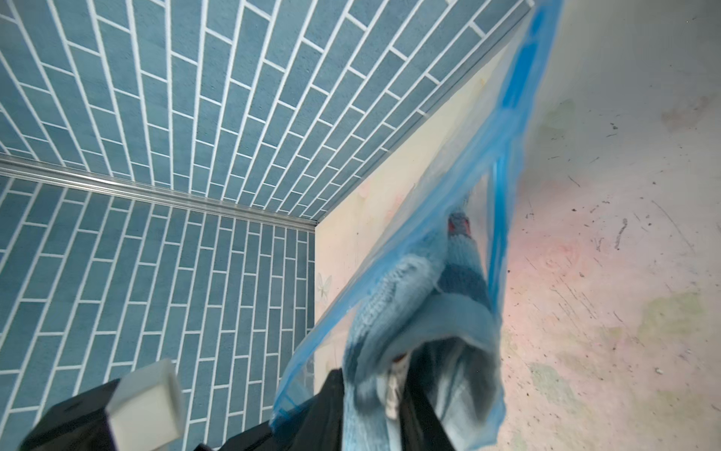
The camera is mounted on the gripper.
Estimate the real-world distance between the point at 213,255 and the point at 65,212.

0.317 m.

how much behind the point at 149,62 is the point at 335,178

0.314 m.

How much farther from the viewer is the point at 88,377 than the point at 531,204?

0.211 m.

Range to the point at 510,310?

0.318 m.

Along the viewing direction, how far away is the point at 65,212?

0.590 m.

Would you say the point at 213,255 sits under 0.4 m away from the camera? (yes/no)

No.

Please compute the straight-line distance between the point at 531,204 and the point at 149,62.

0.597 m.

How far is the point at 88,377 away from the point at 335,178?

0.681 m.

